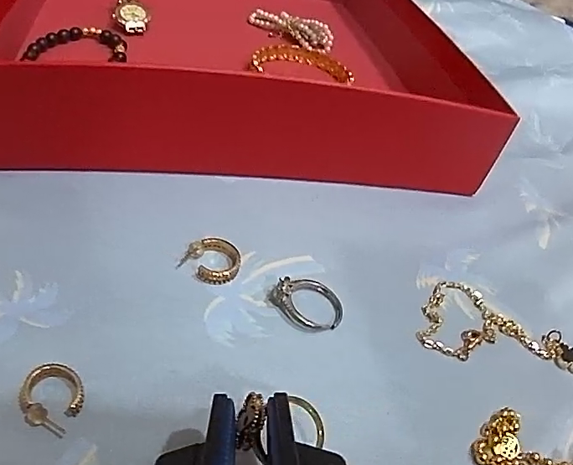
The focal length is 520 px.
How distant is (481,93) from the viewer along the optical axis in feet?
0.800

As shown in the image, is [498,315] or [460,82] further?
[460,82]

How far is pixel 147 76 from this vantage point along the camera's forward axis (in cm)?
17.1

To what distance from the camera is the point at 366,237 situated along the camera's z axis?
20.7cm

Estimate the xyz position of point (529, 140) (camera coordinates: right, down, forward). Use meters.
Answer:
(0.168, -0.066, 0.325)

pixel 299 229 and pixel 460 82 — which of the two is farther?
pixel 460 82

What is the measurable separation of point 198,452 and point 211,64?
234 mm

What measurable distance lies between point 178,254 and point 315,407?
0.231 ft

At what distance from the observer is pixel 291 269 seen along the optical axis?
18.4cm

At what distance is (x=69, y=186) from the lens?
0.187 meters

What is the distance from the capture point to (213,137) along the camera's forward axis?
197 millimetres

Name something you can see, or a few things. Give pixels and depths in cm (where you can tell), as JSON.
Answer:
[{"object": "gold bangle", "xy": [298, 58]}, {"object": "watch", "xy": [131, 12], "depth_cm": 28.7}, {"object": "dark stone", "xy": [301, 414]}, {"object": "red box", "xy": [214, 144], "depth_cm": 19.9}, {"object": "gold clover bracelet", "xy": [491, 330]}, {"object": "silver ring", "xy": [312, 305]}]

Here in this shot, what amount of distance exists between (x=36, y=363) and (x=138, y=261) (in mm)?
51

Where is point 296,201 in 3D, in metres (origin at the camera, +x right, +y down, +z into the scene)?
(0.004, -0.013, 0.212)

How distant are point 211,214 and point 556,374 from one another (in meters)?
0.150

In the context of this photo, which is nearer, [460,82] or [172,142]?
[172,142]

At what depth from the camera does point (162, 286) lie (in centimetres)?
16.4

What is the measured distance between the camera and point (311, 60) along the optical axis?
307 millimetres
